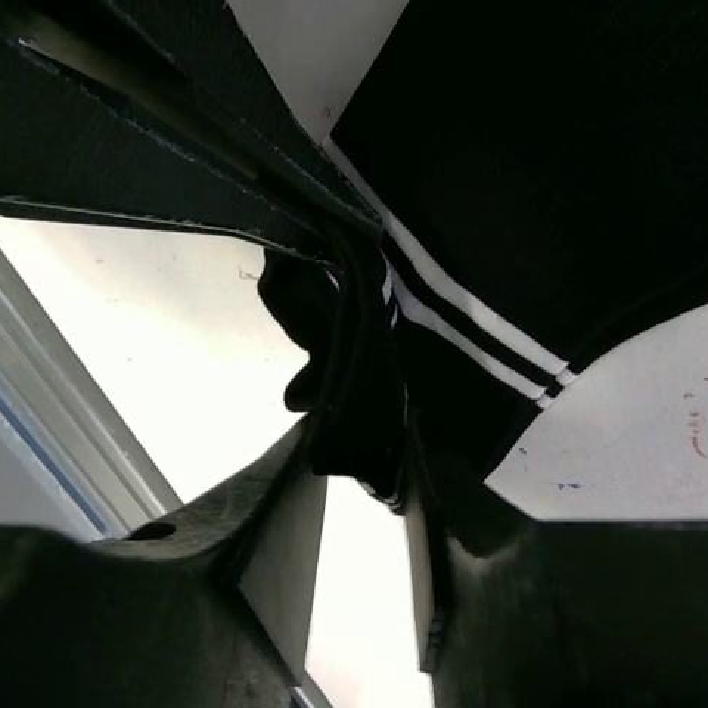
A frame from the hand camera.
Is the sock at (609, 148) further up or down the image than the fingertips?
up
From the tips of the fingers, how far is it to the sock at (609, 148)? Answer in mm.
about 84 millimetres
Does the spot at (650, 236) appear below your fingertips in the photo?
no
